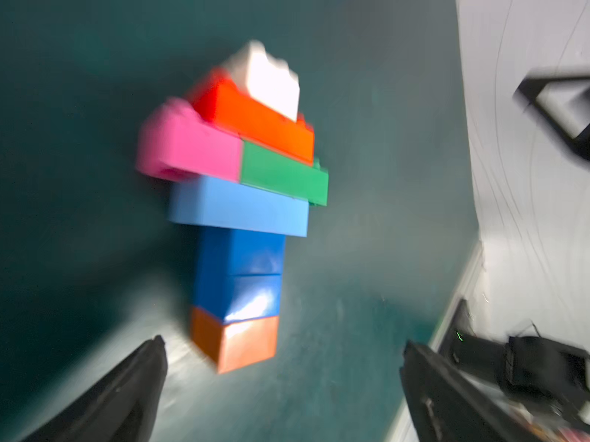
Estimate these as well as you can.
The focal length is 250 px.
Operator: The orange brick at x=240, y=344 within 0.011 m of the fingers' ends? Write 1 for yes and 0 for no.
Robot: 0
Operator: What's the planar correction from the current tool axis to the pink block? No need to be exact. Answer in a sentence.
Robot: Move 0.04 m to the left and 0.07 m up to align with the pink block.
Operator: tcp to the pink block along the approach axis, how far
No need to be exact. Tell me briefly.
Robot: 0.03 m forward.
